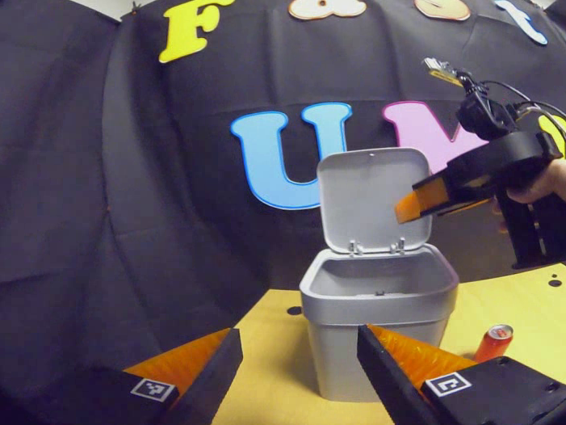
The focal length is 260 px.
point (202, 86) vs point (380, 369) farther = point (202, 86)
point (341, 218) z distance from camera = 45.8 centimeters
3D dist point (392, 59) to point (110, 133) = 88.2 centimeters
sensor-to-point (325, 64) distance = 59.0 centimeters
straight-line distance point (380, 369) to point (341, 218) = 37.5 centimeters
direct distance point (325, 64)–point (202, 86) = 37.9 centimeters
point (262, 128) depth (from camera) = 68.1 centimeters
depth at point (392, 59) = 53.1 centimeters
